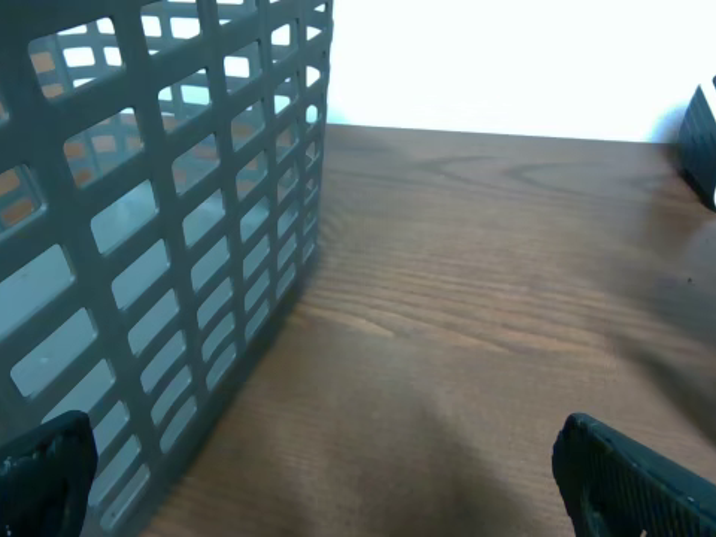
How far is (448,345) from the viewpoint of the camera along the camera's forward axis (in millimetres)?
321

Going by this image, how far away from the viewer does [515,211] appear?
44.9 centimetres

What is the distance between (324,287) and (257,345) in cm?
8.2

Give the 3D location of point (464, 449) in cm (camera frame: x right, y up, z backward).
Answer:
(5.6, -9.7, -26.3)

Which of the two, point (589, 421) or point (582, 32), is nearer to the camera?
point (589, 421)

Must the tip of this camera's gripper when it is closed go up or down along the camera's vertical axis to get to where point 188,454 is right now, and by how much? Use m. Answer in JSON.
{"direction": "down", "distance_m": 0.064}

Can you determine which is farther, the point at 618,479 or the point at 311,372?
the point at 311,372

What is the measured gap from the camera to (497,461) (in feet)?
0.846

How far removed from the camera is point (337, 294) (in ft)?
1.179

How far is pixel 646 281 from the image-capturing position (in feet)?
1.224

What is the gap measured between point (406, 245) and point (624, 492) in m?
0.333

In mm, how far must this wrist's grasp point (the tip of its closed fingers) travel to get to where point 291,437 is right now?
184

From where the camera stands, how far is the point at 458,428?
10.75 inches

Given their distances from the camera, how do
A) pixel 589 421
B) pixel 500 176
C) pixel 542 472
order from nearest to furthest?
pixel 589 421
pixel 542 472
pixel 500 176

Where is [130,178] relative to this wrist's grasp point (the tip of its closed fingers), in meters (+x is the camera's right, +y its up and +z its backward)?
(-0.058, 0.060, -0.041)

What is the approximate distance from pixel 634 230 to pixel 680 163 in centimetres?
15.4

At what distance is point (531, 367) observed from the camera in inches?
12.11

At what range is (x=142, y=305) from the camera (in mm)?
161

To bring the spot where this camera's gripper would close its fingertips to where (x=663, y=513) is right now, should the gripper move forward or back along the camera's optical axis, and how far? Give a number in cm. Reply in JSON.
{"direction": "back", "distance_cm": 2.5}

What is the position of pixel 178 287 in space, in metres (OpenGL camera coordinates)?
(-0.068, -0.007, -0.178)

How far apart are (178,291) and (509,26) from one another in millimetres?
482

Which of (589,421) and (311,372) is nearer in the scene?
(589,421)

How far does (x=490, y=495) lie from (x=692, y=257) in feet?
0.907

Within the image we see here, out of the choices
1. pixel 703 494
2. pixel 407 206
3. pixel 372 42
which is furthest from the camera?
pixel 372 42

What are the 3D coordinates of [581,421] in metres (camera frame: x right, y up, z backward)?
(0.041, -0.028, -0.092)

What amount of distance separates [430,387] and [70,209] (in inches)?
8.98

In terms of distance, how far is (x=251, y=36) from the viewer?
0.574 ft
